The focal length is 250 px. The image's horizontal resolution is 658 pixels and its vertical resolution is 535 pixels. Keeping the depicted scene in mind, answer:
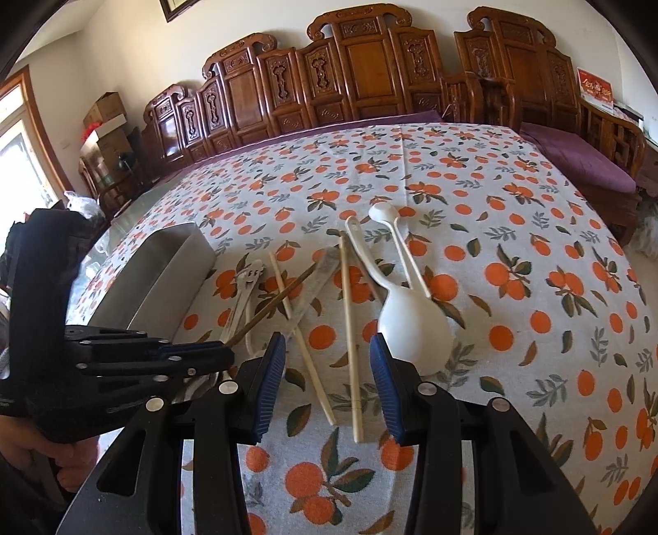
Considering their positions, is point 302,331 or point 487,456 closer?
point 487,456

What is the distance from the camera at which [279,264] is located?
10.47 inches

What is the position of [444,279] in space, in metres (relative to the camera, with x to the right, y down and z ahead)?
(0.099, 0.002, 0.200)

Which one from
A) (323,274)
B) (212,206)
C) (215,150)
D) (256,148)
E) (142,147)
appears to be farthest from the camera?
(142,147)

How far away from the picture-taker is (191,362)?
0.459ft

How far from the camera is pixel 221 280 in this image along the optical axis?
0.274m

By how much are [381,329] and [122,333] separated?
0.192 meters

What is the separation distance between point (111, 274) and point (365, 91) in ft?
4.064

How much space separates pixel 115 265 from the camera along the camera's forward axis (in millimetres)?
425

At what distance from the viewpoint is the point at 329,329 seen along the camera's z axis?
0.645 ft

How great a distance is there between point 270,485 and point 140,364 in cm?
11.1

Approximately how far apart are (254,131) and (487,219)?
4.593 ft

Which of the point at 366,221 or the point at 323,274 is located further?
the point at 366,221

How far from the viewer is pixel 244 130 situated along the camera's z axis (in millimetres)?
1247

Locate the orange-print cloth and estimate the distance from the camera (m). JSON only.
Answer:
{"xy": [514, 329], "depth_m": 0.150}

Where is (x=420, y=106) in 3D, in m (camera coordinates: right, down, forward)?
(0.441, -0.811, 0.944)

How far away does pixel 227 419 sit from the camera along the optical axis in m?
0.062

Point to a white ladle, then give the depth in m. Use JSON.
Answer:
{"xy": [413, 325], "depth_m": 0.152}

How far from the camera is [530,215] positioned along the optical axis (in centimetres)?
22.3
